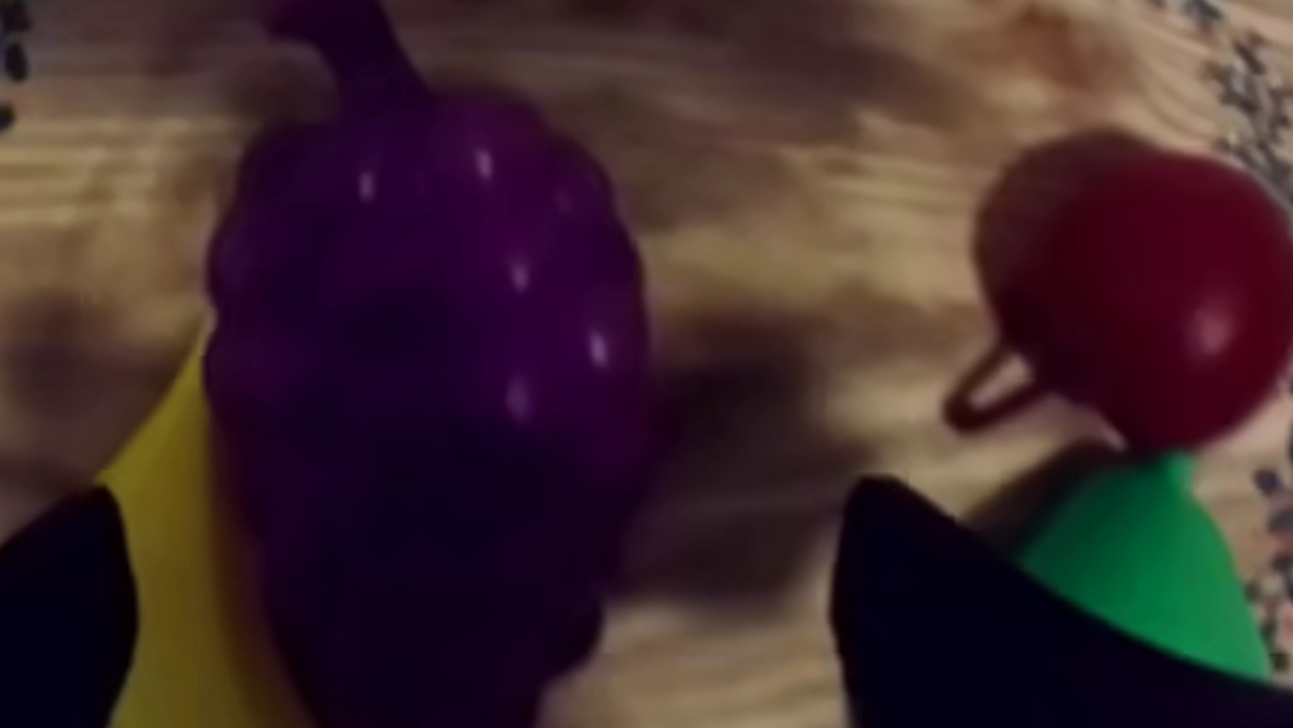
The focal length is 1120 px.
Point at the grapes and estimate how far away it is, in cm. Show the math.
Location: (425, 394)
Edges: (204, 378), (646, 378)
Span in the image = 646 - 204 = 442 px
Physical span ≈ 6.0 cm
Depth = focal length · physical span / span in the image = 1120 · 6.0 / 442 = 15.2 cm
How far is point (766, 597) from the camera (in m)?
0.188
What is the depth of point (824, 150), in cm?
18.3
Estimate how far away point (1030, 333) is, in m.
0.171
